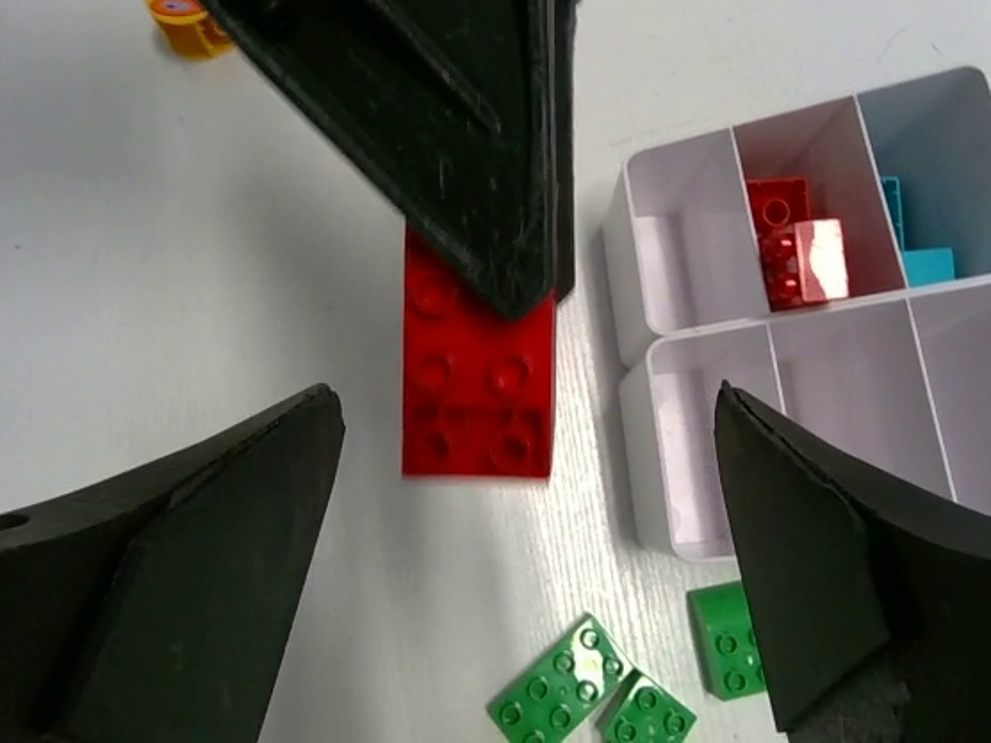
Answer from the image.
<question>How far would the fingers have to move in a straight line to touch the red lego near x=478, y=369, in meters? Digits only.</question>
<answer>0.014</answer>
